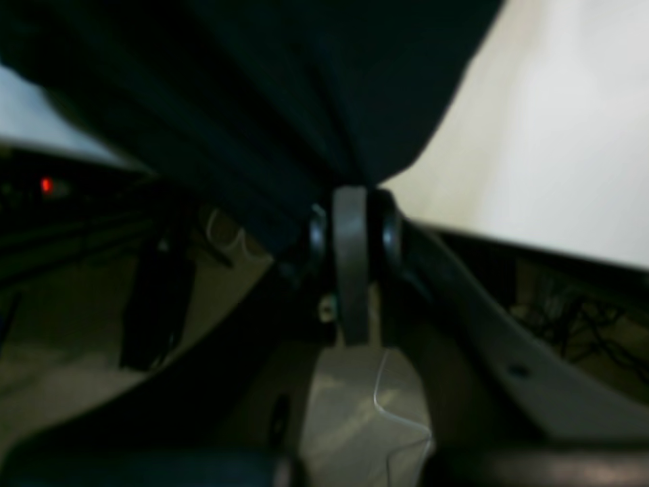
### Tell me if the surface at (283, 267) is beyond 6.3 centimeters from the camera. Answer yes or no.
Yes

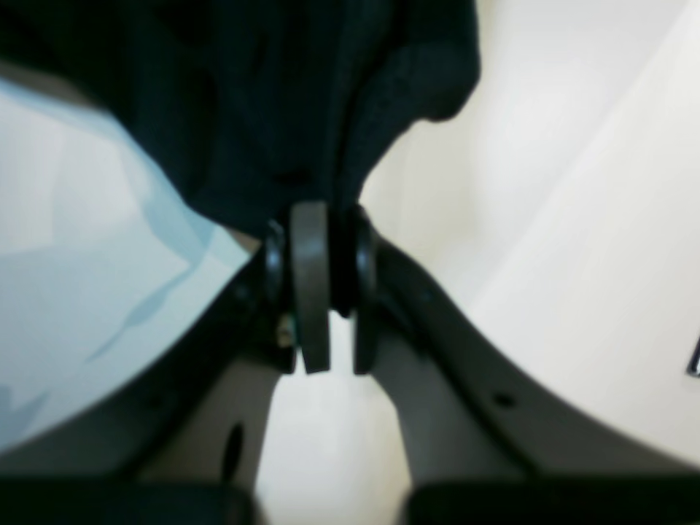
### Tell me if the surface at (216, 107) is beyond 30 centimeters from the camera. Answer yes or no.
No

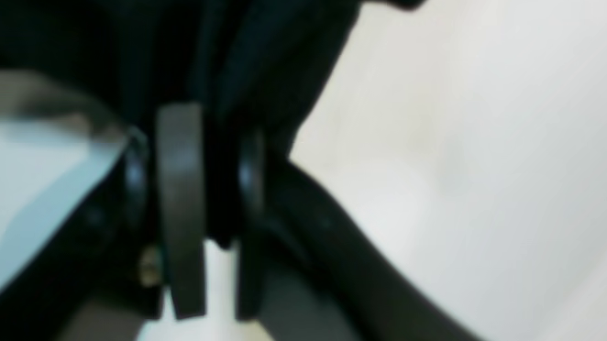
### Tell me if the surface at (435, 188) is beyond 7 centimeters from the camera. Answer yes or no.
Yes

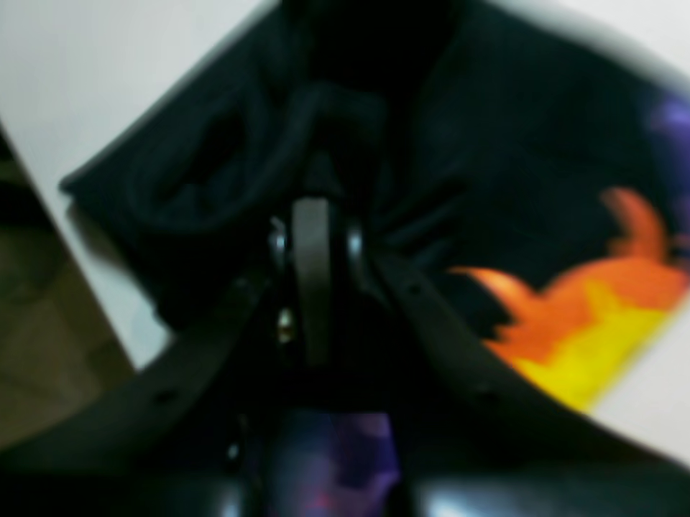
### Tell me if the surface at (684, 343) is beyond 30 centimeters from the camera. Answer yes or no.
No

